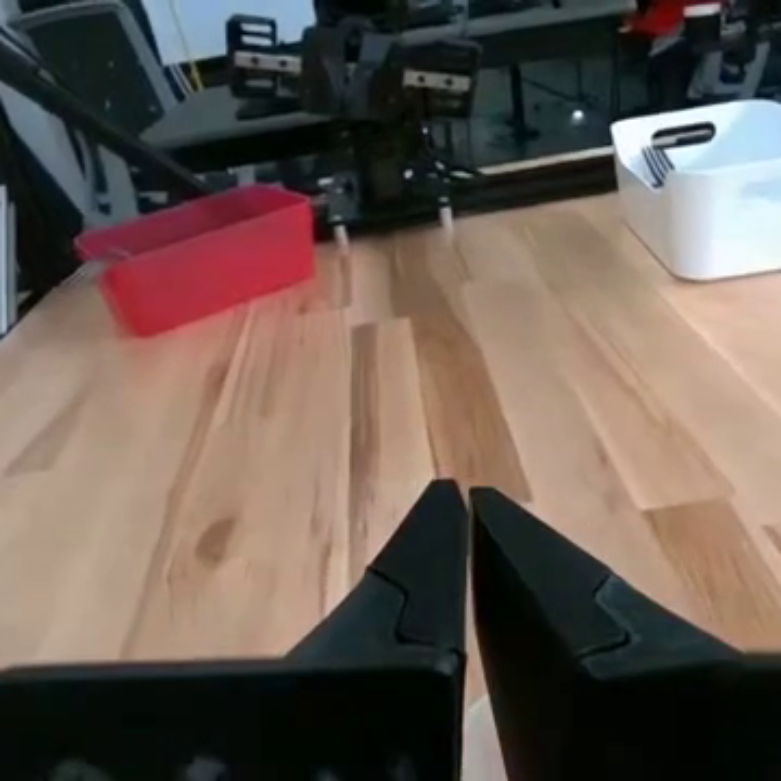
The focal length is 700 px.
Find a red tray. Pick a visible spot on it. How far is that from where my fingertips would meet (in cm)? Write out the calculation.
Where the fingertips would meet: at (480, 508), depth ≈ 10.9 cm
Red tray: at (213, 250), depth ≈ 57.1 cm
Forward = object depth − fingertip depth = 57.1 − 10.9 = 46.2 cm
Right of the fingertips ≈ -17.3 cm
Down from the fingertips ≈ -13.1 cm
Straight-line distance = √(forward² + right² + down²) = √(46.2² + (-17.3)² + (-13.1)²) = 51.0 cm
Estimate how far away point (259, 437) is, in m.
0.417
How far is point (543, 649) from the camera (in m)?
0.067
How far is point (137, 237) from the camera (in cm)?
63.6
